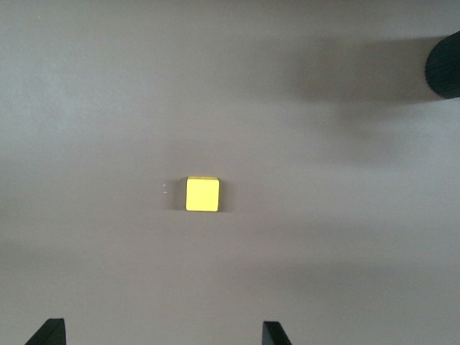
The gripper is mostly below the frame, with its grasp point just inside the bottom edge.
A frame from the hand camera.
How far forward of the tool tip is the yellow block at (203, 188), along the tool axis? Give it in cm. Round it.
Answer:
35 centimeters
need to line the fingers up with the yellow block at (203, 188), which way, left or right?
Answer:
right
